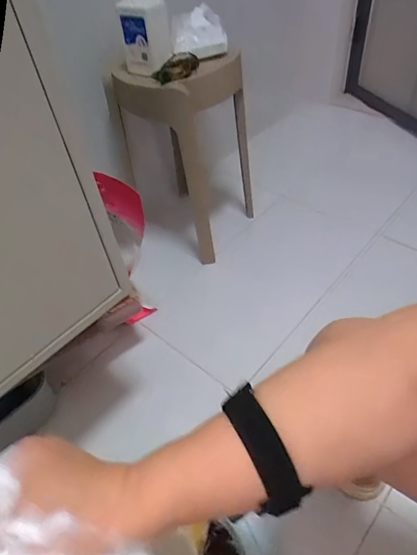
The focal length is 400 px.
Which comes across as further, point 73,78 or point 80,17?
point 73,78

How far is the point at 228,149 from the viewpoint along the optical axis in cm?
101.1

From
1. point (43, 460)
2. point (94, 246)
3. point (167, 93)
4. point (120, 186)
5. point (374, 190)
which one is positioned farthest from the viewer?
point (374, 190)

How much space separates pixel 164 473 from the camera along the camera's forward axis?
0.235 meters

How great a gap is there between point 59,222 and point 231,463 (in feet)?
1.258

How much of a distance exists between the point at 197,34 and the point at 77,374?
2.413 ft

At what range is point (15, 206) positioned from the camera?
1.663 feet

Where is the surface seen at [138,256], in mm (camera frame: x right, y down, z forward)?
(-144, -42, 823)

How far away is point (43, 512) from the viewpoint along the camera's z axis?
22.1 centimetres

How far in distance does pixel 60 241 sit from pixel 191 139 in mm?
501

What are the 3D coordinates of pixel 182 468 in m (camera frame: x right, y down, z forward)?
(-0.015, 0.113, 0.237)

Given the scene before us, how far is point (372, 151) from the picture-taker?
1188mm

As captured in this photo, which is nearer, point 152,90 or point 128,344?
point 152,90

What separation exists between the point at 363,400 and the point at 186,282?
2.663 feet

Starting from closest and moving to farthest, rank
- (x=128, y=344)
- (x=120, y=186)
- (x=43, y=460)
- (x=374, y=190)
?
(x=43, y=460), (x=120, y=186), (x=128, y=344), (x=374, y=190)

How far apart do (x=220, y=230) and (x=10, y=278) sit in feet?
2.745

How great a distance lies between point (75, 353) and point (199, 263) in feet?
1.231

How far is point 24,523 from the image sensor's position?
0.712 ft

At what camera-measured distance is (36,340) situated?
1.820 ft

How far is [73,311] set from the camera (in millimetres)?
556

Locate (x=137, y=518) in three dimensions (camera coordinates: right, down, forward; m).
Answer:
(-0.040, 0.136, 0.227)

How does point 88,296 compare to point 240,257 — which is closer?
point 88,296

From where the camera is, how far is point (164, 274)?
1010 mm
